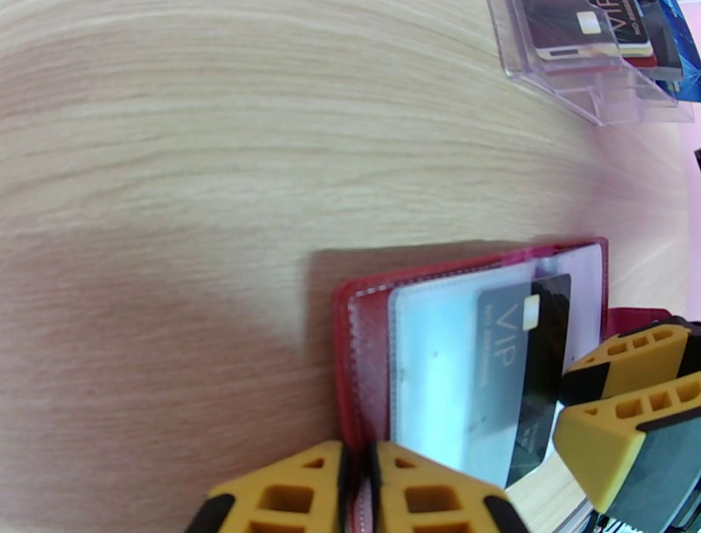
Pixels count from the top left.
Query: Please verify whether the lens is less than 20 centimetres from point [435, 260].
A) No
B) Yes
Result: B) Yes
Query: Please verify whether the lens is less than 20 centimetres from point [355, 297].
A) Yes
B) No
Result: A) Yes
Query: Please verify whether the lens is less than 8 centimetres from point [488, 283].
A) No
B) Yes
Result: A) No
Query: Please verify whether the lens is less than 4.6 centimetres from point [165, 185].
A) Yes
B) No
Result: B) No
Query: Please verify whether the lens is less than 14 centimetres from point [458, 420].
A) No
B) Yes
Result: B) Yes
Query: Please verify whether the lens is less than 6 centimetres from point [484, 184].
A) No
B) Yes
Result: A) No
